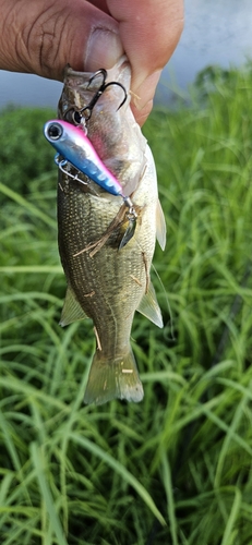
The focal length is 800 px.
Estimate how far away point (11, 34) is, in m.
0.309
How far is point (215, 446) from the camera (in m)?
0.379
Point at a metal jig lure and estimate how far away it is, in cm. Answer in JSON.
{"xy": [86, 165], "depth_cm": 24.7}
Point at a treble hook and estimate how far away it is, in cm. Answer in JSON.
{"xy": [96, 97], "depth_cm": 26.7}
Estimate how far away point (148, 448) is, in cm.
38.5
